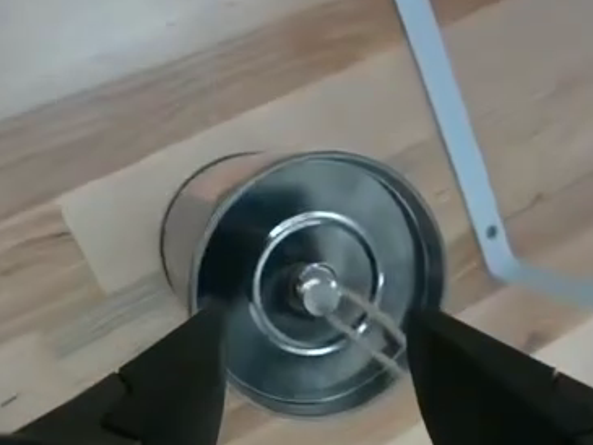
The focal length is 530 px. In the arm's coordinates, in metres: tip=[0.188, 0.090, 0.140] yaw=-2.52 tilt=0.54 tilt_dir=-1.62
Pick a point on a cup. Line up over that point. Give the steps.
Cup: at (309, 276)
Spot straight below the gripper: (265, 321)
Offset right in the picture: about 0.010 m
Offset up in the picture: about 0.012 m
Picture right, in the arm's axes = (cos(yaw), sin(yaw)) = (cos(-2.52), sin(-2.52)) = (-0.813, -0.582)
Picture up, in the arm's axes = (-sin(yaw), cos(yaw)) = (0.582, -0.813)
Move = offset right * picture right + offset up * picture up = 0.010 * (-0.813, -0.582) + 0.012 * (0.582, -0.813) = (-0.001, -0.016) m
New position = tip + move = (0.188, 0.090) + (-0.001, -0.016) = (0.187, 0.074) m
Length of the move = sqrt((-0.001)^2 + (-0.016)^2) = 0.016 m
Lined up before moving (within 0.02 m)? 0.016 < 0.02, so yes
